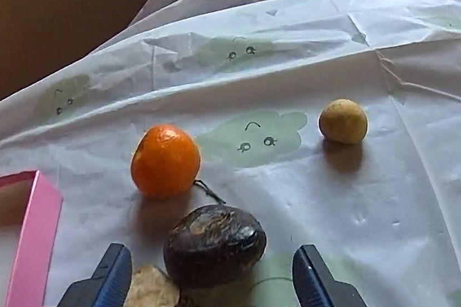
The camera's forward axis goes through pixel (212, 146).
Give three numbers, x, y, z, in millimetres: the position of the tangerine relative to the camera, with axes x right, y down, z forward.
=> (-23, 1, 174)
